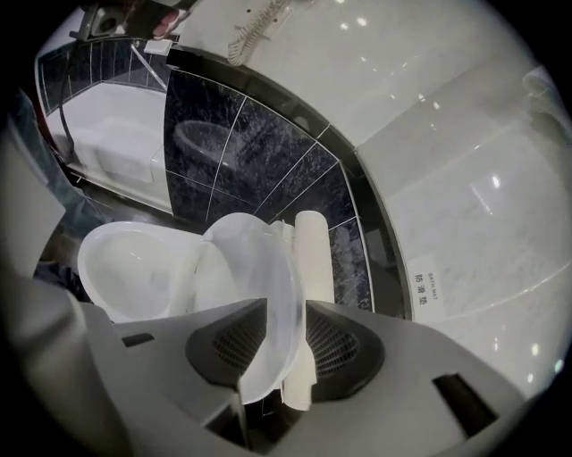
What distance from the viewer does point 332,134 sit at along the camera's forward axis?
329 mm

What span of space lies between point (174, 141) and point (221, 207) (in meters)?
0.385

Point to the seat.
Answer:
(255,294)

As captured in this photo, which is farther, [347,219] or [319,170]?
[319,170]

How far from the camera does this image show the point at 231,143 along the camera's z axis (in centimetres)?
36.5

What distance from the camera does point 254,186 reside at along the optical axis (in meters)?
0.539

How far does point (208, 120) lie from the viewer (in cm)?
29.2

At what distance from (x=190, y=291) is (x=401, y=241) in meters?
0.554

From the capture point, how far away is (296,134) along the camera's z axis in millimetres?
341

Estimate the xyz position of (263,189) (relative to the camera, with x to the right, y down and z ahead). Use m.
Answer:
(-0.102, -0.178, 0.551)

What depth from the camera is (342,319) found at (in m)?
0.069

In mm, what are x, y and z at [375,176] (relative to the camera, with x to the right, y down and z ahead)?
(214, -135, 279)

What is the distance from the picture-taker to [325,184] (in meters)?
0.440

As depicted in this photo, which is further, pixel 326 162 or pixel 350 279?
pixel 326 162

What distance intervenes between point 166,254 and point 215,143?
0.414m

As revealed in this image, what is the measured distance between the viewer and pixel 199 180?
0.500m

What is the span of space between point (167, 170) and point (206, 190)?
0.198m

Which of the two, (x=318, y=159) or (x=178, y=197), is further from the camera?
(x=178, y=197)
